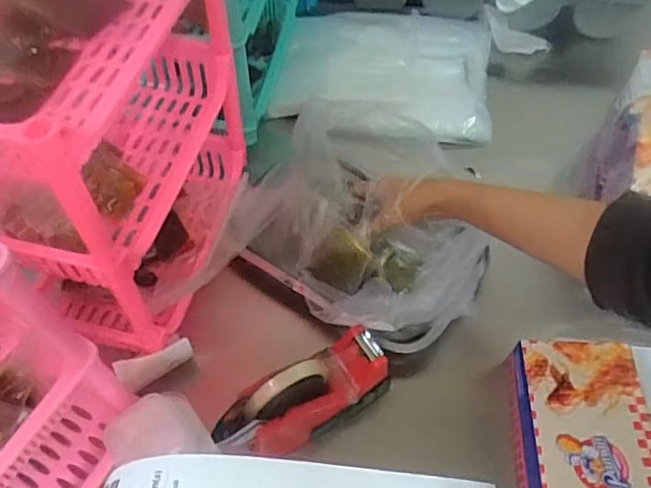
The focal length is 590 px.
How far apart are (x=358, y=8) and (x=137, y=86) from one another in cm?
42.0

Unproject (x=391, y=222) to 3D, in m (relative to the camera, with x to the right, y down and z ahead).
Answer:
(0.072, -0.023, 0.639)

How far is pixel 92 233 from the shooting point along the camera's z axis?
1.426 ft

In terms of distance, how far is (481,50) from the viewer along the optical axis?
0.915m

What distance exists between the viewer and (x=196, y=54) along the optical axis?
63.3 centimetres

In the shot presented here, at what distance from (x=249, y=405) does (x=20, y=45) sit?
0.365 metres

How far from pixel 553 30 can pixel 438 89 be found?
23.2 centimetres

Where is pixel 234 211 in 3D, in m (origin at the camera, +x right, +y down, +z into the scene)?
(-0.111, -0.039, 0.717)

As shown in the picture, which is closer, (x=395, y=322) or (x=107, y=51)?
(x=107, y=51)

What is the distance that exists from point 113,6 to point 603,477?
23.60 inches

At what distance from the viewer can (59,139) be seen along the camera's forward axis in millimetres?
368

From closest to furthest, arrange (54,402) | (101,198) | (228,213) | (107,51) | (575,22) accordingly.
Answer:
(54,402) < (107,51) < (101,198) < (228,213) < (575,22)

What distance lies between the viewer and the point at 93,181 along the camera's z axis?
1.854ft

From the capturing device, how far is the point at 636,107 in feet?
2.108

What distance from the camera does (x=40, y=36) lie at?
48.4 centimetres

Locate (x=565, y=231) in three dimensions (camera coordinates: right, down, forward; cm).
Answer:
(20.7, -1.0, 51.1)

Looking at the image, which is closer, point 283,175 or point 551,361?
point 551,361

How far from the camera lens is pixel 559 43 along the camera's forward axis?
0.933 m

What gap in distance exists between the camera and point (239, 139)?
721 mm

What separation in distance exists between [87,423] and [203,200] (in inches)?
11.47

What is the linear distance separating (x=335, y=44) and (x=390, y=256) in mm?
345

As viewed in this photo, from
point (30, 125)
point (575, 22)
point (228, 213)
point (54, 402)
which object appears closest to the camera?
point (30, 125)

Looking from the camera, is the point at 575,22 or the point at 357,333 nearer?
the point at 357,333
